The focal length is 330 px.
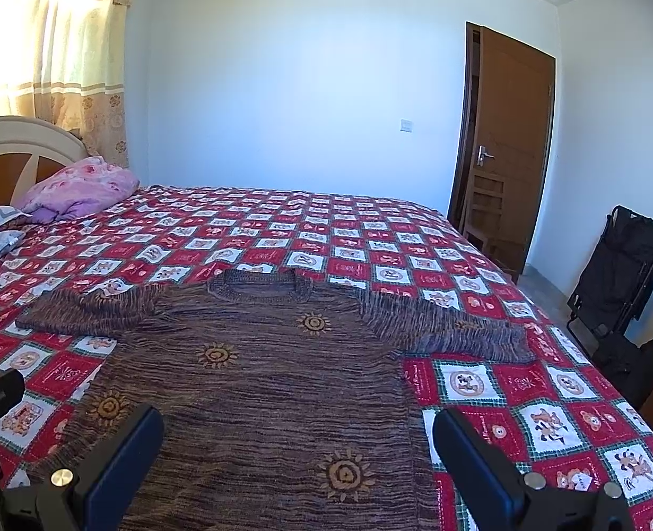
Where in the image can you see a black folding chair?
(617, 272)

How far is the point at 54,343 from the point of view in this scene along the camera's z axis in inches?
14.30

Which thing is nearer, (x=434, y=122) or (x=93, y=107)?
(x=93, y=107)

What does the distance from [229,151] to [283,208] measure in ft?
4.67

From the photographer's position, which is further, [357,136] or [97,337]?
[357,136]

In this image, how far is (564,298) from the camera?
6.664 ft

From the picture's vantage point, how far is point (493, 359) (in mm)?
439

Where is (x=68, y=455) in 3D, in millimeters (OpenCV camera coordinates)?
(-253, 178, 203)

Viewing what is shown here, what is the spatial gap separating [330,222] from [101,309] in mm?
753

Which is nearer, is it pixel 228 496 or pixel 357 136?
pixel 228 496

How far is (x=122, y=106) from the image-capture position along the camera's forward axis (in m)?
1.70

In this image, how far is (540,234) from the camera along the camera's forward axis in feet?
7.96

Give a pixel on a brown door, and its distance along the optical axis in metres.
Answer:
[506,150], 2.156 metres

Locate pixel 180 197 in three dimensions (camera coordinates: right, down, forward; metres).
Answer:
(-0.653, -0.329, 1.362)

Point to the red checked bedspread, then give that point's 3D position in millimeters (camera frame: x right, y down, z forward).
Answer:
[532,426], at (255, 178, 298)

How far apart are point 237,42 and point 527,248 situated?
9.330 feet

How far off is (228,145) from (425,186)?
153.9 cm

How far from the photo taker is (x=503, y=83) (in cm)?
196.0

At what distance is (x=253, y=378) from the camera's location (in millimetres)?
351

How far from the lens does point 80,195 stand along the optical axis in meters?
1.04

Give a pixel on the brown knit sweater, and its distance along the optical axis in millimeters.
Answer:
(272,420), 308 millimeters
